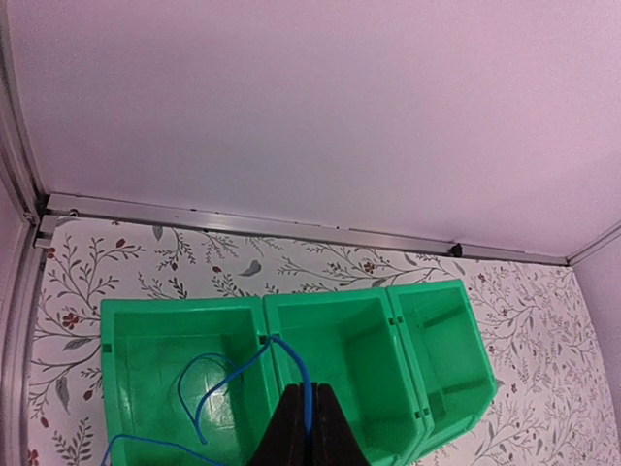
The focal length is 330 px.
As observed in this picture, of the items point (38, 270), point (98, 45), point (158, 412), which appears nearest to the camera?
point (98, 45)

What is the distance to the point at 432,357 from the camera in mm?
372

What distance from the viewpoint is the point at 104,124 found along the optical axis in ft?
0.809

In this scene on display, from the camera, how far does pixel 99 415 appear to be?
0.688 ft

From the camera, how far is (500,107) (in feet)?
0.935

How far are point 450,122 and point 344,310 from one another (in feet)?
0.699

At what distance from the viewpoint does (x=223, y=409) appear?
0.257 metres

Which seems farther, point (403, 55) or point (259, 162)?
point (259, 162)

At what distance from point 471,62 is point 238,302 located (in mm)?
278

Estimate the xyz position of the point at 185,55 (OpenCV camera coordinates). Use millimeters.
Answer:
(-89, -127, 210)

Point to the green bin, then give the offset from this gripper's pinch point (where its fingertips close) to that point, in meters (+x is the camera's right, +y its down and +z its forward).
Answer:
(441, 340), offset (0.163, 0.083, 0.270)

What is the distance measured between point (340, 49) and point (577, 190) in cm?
50.6

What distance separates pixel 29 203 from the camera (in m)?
0.273

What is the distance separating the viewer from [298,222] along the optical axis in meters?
0.426

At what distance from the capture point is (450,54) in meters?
0.232

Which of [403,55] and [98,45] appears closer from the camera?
[98,45]

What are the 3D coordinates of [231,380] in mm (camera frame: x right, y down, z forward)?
(-68, 137, 273)

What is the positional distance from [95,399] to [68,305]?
3.51 inches
